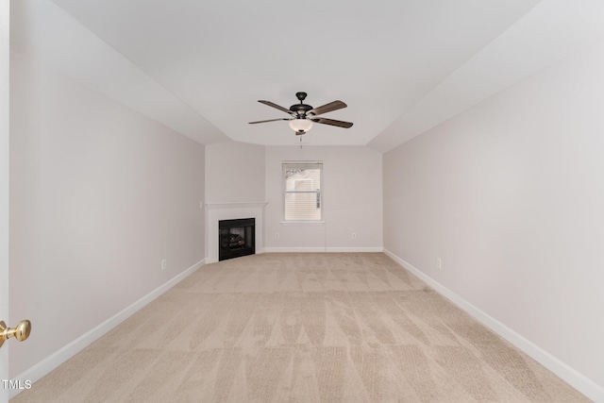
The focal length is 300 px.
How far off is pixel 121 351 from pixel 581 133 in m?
3.80

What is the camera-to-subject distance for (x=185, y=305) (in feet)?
11.8

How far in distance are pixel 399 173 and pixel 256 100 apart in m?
3.30

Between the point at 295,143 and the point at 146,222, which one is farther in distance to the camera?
the point at 295,143

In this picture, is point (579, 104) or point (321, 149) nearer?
point (579, 104)

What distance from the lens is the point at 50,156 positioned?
226 centimetres

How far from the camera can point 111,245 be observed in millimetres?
2994

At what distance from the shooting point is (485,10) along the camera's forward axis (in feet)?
6.03

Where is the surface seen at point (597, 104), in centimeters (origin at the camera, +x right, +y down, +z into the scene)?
(186, -61, 189)

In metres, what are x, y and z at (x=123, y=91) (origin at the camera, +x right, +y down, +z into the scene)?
(-1.74, -1.07, 2.92)

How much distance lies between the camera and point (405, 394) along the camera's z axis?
1.94 metres

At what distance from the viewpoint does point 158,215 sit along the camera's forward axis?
13.0 ft

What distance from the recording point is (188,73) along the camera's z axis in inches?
111

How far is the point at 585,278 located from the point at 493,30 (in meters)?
1.76

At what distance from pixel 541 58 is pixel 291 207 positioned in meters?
5.36

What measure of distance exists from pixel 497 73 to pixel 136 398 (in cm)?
362

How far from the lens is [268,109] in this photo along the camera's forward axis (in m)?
4.01

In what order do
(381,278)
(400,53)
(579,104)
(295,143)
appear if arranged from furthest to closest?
1. (295,143)
2. (381,278)
3. (400,53)
4. (579,104)

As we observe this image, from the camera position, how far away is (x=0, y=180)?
0.83m

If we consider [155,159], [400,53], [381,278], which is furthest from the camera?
[381,278]

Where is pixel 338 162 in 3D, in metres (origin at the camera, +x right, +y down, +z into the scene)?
(0.84, -0.89, 6.97)

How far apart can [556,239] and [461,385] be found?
4.13ft

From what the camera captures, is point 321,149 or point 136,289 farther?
point 321,149
